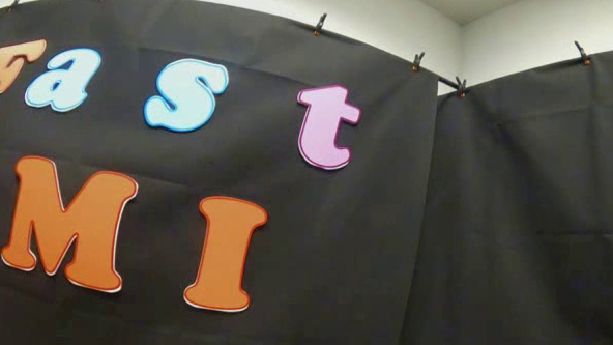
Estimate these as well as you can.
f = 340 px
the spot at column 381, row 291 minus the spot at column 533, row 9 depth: -691mm.
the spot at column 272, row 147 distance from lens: 866mm.
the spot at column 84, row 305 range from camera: 614mm.
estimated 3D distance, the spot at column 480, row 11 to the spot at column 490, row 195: 2078mm.
